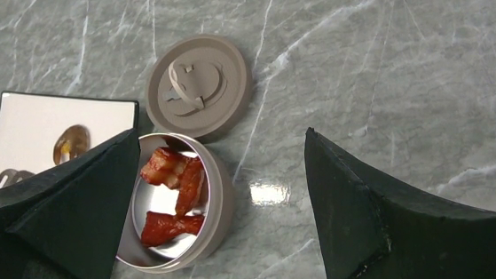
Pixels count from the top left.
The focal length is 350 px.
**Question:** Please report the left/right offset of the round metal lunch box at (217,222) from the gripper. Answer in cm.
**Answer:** left by 0.6

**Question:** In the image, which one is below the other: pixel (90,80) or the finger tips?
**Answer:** the finger tips

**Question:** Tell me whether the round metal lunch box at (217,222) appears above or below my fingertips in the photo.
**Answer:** below

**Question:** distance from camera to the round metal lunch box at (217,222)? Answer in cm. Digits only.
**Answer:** 27.6

